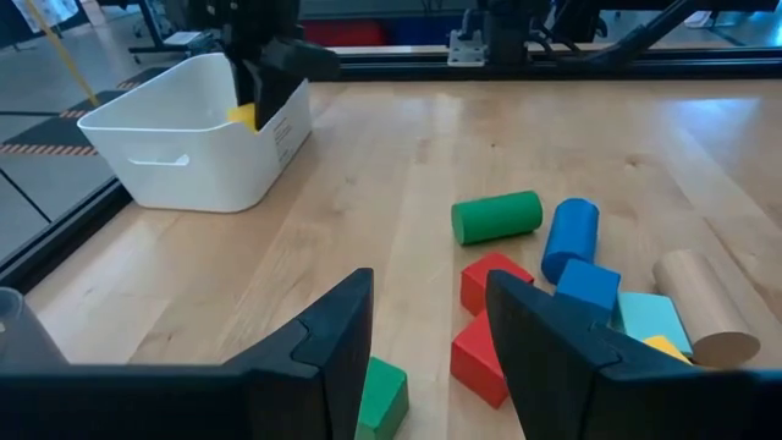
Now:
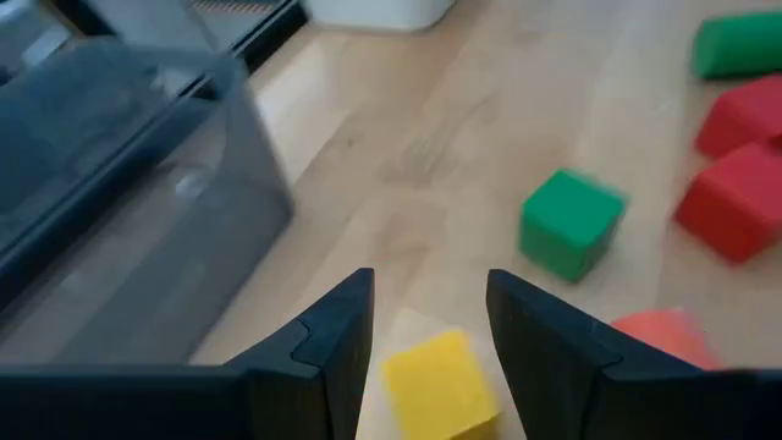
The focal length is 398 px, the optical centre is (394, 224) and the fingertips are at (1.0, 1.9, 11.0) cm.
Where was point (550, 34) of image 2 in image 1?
[355, 211]
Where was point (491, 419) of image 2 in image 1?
out of view
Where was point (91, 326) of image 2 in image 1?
out of view
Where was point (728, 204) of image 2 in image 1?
[477, 364]
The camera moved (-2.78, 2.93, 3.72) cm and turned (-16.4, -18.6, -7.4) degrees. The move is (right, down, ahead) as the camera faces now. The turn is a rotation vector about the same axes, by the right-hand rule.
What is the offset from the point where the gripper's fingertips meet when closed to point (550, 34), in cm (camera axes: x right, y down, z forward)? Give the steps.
Same point in image 1: (355, 211)
Lens distortion: small
Corrected for the turn = (355, 211) rotated by (16.4, 18.6, 7.4) degrees = (498, 94)
Shift in y = 94 - 34 = 60 px
Pixels from centre = 94 - 224 = -130 px
Depth = (focal length * move down - pixels from centre * move ahead) / shift = (398 * 2.93 - (-130) * 3.72) / 60 = (1166.14 - (-483.6)) / 60 = 1649.74 / 60 = 27.5 cm
Right of the camera = (x - centre x) * depth / focal length = (550 - 394) * 27.5 / 398 = 10.8 cm
Down from the camera = (y - centre y) * depth / focal length = (34 - 224) * 27.5 / 398 = -13.1 cm
Offset = (right, down, depth) - fingertips = (10.8, -13.1, 27.5) - (1.0, 1.9, 11.0) = (9.8, -15.0, 16.5) cm
If I closed now, would that point be between the fingertips? no
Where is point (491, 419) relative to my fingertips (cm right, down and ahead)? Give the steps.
Same point in image 1: out of view, so can't triangulate
Estimated depth ~ 11.5 cm
Right of the camera = (x - centre x) * depth / focal length = (491 - 394) * 11.5 / 398 = 2.8 cm
Down from the camera = (y - centre y) * depth / focal length = (419 - 224) * 11.5 / 398 = 5.6 cm
Offset = (right, down, depth) - fingertips = (2.8, 5.6, 11.5) - (1.0, 1.9, 11.0) = (1.8, 3.7, 0.5) cm
If I closed now, would that point be between the fingertips? no
